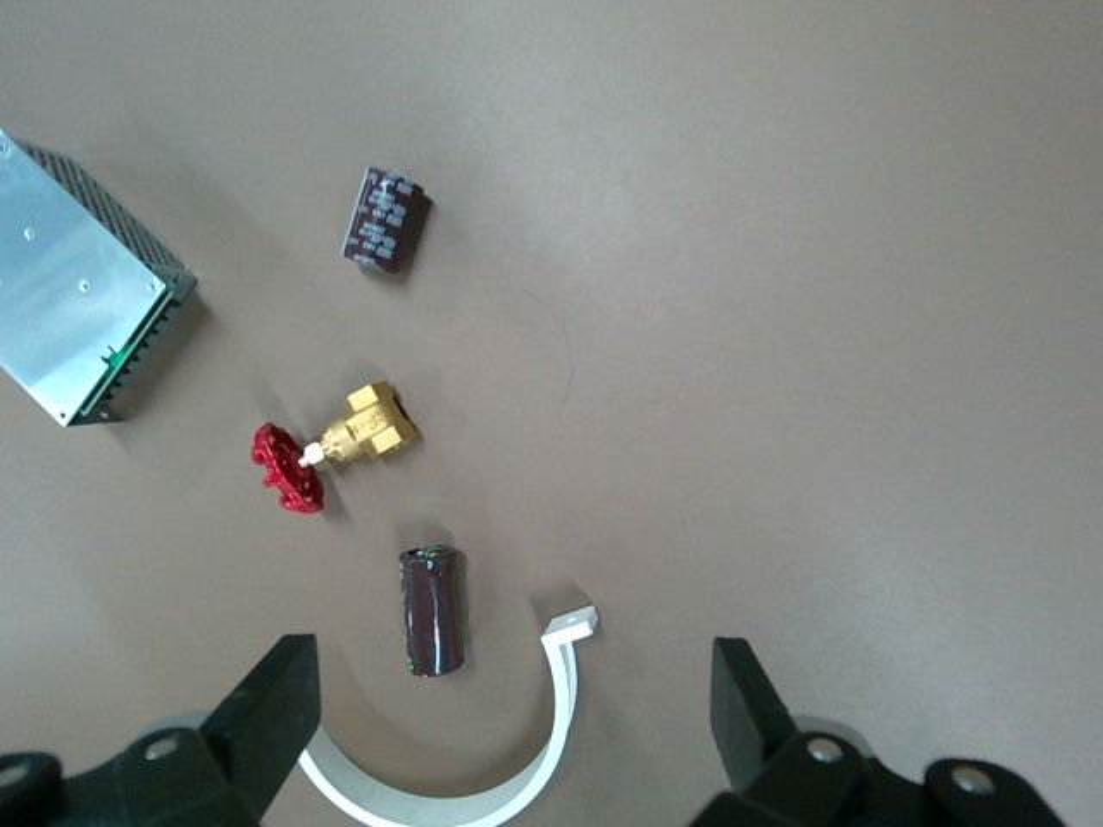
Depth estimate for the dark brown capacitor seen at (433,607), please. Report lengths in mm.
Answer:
339 mm.
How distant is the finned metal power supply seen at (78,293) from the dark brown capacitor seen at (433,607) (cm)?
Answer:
24 cm.
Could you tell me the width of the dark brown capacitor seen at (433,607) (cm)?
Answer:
3 cm.
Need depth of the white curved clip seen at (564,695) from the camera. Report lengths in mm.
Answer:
331 mm.
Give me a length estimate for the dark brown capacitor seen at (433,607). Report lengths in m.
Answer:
0.06 m.
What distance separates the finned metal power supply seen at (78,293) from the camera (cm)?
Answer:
34 cm.
